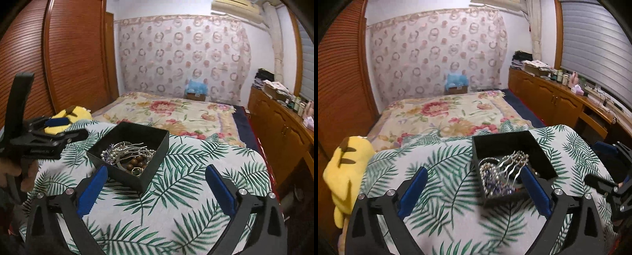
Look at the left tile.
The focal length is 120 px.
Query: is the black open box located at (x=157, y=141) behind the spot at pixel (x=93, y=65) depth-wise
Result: No
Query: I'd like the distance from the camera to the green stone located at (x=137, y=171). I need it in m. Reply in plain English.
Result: The camera sees the green stone located at (x=137, y=171) at a depth of 0.221 metres.
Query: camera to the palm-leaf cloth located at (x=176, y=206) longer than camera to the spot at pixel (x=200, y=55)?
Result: No
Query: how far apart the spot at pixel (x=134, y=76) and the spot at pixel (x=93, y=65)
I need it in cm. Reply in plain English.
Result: As the crow flies, the spot at pixel (x=134, y=76) to the spot at pixel (x=93, y=65) is 118.6 centimetres.
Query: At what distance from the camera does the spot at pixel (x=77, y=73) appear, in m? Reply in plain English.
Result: The z-distance from the camera to the spot at pixel (x=77, y=73) is 0.814 metres.
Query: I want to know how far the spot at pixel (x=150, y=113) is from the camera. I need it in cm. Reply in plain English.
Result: From the lens, the spot at pixel (x=150, y=113) is about 108.5 centimetres away.
